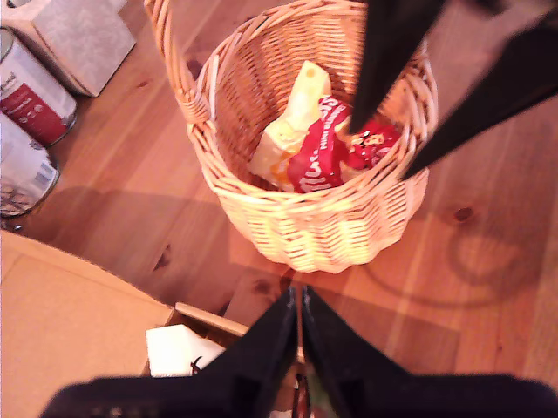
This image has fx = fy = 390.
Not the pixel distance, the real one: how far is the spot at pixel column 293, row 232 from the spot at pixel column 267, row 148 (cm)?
13.2 centimeters
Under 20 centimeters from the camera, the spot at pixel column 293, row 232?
No
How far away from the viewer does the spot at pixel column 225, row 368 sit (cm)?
8.2 centimeters
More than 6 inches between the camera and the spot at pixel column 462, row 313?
Yes
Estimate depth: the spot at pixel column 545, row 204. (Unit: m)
0.337 meters
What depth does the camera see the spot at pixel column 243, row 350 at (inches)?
3.5 inches
